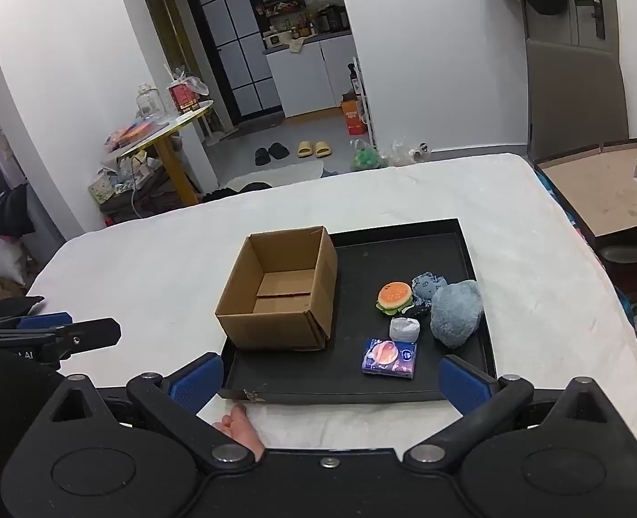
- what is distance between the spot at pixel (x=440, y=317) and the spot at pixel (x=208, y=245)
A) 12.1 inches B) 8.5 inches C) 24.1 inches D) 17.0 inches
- C)
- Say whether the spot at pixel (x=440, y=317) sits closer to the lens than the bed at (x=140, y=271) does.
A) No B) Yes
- B)
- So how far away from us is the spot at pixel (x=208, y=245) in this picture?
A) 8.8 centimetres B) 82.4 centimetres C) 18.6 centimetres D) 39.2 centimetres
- B)
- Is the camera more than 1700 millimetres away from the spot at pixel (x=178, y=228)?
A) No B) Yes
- A)
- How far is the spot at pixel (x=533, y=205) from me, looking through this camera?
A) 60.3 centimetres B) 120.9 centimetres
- A)
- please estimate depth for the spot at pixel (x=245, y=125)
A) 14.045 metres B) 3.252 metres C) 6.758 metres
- B)
